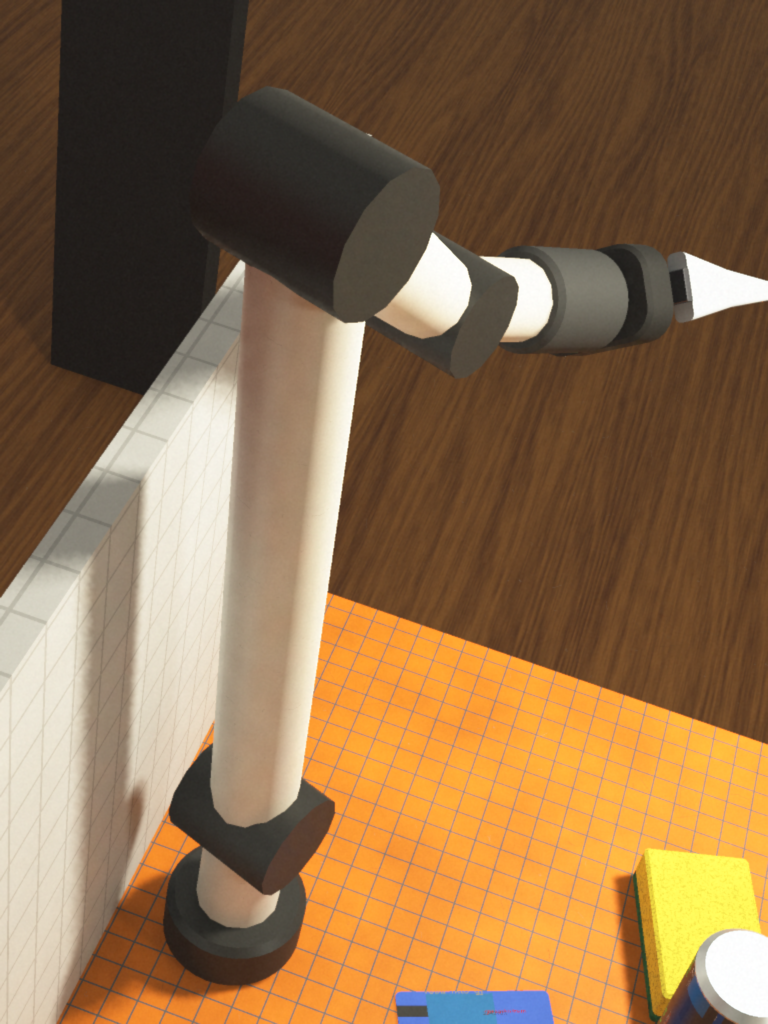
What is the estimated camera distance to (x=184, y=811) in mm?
800

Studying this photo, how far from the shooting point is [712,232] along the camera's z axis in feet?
9.421

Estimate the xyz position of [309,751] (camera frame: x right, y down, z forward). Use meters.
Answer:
(-0.045, 0.146, 0.984)

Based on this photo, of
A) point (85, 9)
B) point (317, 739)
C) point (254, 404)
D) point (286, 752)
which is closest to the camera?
point (254, 404)

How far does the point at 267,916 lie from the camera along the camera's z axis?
2.804 ft

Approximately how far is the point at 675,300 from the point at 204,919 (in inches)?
16.59

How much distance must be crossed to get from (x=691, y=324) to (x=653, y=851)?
1.823m

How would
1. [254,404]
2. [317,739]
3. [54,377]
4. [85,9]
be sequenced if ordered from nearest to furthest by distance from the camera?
1. [254,404]
2. [317,739]
3. [85,9]
4. [54,377]

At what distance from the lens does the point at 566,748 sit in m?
1.019

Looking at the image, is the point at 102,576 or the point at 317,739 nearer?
the point at 102,576

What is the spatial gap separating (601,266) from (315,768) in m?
0.344

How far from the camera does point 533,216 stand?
2.812 meters

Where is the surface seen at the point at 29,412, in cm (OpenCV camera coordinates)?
(-49.0, -13.7, 223.3)

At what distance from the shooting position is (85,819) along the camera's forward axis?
2.442 feet

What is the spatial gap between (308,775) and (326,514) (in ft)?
1.227

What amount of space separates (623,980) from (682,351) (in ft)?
5.909

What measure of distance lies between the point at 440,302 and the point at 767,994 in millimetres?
356

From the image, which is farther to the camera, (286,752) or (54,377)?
(54,377)

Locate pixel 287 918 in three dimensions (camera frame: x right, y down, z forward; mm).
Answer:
(-51, 216, 857)

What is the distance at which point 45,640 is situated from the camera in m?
0.589

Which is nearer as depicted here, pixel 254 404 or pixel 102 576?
pixel 254 404

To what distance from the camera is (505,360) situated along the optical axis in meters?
2.499

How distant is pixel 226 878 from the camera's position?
82.0cm
